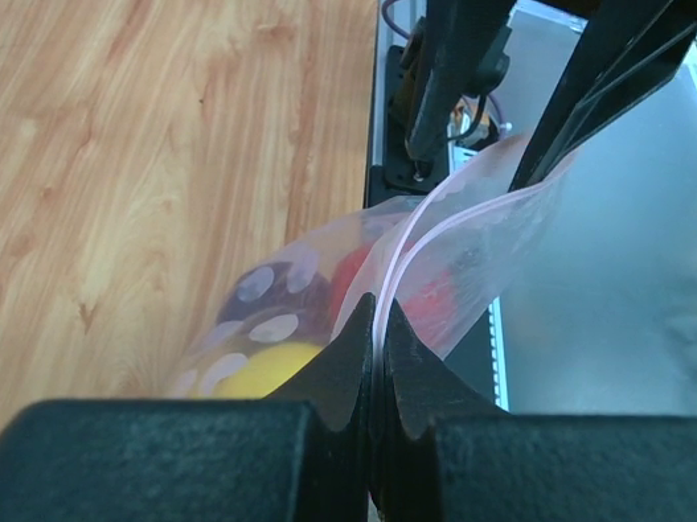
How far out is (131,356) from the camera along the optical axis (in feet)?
1.268

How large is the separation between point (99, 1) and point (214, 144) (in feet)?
0.663

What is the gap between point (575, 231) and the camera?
0.548 meters

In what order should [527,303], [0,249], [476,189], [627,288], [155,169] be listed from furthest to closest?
[627,288]
[527,303]
[155,169]
[0,249]
[476,189]

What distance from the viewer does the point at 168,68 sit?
50.8 cm

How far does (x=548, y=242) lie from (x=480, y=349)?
6.09 inches

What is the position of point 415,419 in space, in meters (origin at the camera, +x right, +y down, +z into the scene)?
(0.009, 0.021, 0.070)

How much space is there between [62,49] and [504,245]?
0.486m

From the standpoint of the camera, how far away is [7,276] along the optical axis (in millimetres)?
389

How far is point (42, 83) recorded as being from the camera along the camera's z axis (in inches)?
18.34

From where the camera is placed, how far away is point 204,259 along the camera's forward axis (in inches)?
17.05

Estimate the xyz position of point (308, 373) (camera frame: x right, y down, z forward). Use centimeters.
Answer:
(-0.7, 2.0, 9.3)

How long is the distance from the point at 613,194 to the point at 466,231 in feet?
1.703

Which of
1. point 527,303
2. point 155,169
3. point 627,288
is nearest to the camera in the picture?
point 155,169

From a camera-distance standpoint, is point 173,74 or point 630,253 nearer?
point 173,74

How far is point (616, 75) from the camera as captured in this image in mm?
149

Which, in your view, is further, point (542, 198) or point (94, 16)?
point (94, 16)

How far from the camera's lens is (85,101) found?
46.9cm

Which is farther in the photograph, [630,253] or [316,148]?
[630,253]

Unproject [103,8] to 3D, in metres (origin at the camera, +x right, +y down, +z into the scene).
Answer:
(-0.244, -0.253, 0.519)

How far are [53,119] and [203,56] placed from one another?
0.155 metres

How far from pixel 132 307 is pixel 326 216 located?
17.9 cm

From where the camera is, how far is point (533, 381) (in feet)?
1.496
